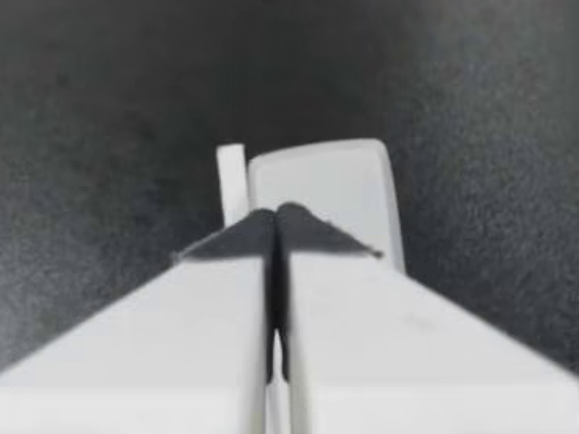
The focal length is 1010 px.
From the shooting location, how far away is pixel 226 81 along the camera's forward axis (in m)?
0.37

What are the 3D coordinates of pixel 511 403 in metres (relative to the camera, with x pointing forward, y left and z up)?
(0.067, -0.015, -0.012)

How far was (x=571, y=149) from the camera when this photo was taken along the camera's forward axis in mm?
343

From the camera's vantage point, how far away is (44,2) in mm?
393

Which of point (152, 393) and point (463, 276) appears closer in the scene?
point (152, 393)

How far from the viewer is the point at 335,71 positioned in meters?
0.36

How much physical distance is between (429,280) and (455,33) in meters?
0.10

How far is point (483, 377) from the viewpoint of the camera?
0.07m

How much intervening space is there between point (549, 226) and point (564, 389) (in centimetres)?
27.2

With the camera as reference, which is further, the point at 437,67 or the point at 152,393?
the point at 437,67

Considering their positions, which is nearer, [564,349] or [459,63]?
[564,349]

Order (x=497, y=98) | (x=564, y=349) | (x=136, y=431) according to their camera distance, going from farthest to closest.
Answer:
(x=497, y=98) > (x=564, y=349) > (x=136, y=431)

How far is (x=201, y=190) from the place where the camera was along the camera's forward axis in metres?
0.35

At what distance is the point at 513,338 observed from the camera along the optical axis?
0.32 m

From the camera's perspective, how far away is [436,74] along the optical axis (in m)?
0.36

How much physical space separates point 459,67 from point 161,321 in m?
0.29

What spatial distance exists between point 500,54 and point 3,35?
0.19 metres

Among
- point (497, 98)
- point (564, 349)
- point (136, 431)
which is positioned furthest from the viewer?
point (497, 98)

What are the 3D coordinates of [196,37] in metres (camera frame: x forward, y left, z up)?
(0.378, 0.035, 0.067)

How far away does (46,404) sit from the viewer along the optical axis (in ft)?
0.22

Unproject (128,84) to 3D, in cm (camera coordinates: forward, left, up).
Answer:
(37.2, 6.0, 4.9)

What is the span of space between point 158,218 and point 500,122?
12.3 centimetres

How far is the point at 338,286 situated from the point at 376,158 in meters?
0.23
